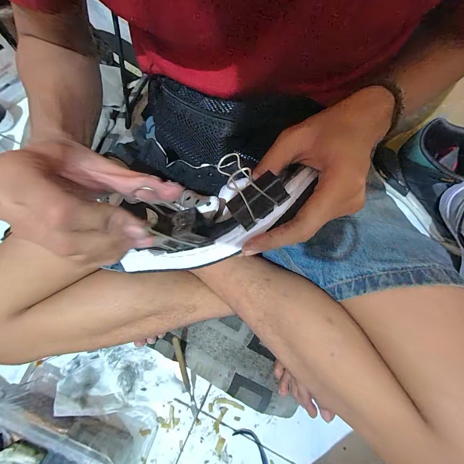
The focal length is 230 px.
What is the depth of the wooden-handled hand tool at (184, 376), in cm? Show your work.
Opposite edges: (174, 335), (196, 415)
True span across the line of sight ≈ 13.8 cm
Apparent span = √((196 - 174)² + (415 - 335)²) = 83 px
Depth = focal length × true span / apparent span = 230 × 13.8 / 83 = 38.2 cm
